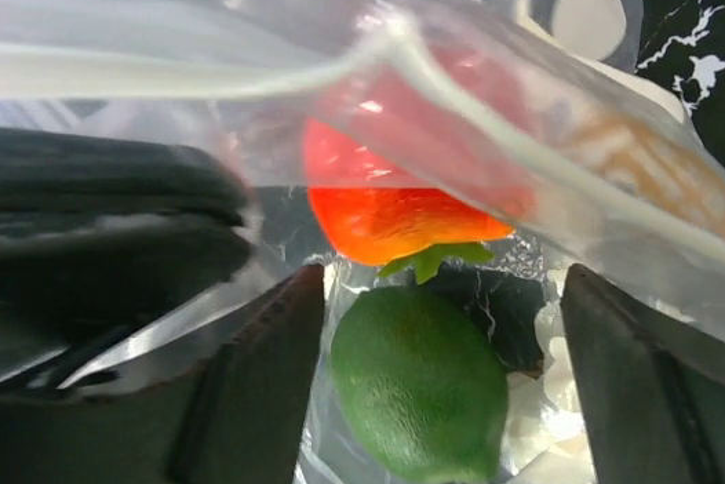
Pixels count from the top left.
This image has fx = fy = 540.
If the whitish zip strip seen at [574, 174] were nudged slightly rightward in the image, would it get farther sideways from the red-orange fruit seen at [392, 214]?
(a) yes
(b) no
a
If the whitish zip strip seen at [574, 174] and the green lime seen at [419, 386] traded places, would the whitish zip strip seen at [574, 174] then be on the left or right of the green lime seen at [419, 386] in the photo?
(a) right
(b) left
b
